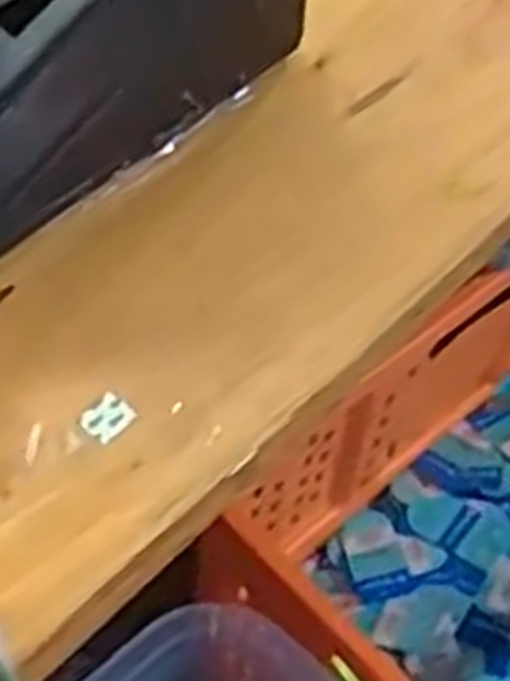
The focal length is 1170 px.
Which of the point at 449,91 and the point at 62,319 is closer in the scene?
the point at 62,319

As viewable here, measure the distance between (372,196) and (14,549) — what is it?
15.1cm

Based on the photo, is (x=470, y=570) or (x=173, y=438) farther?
(x=470, y=570)

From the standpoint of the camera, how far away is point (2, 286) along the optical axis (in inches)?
12.60

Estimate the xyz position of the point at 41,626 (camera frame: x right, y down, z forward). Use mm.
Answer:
(-49, 66, 264)

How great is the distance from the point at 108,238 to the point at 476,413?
0.823 metres

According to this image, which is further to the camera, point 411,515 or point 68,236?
point 411,515

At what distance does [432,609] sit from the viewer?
0.986 meters

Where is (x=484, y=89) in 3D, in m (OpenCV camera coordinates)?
(0.072, -0.079, 0.383)

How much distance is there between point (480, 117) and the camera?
0.374m

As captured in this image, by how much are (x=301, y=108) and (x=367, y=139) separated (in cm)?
2.2

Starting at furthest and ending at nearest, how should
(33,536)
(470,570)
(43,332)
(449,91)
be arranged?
(470,570) → (449,91) → (43,332) → (33,536)

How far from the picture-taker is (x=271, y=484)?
0.850 m

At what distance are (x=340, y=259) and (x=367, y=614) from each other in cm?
71.2

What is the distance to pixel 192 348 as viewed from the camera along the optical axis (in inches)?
12.35

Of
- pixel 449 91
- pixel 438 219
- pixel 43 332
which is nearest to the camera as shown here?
pixel 43 332

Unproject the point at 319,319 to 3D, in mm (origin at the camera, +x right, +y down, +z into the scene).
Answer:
(18, -6, 324)

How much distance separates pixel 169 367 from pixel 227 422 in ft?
0.075

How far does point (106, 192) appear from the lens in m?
0.341

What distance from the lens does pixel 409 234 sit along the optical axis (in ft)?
1.123

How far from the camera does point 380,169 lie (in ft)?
1.172

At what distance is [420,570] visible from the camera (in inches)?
39.59

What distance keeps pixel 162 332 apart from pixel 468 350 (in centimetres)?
70.1
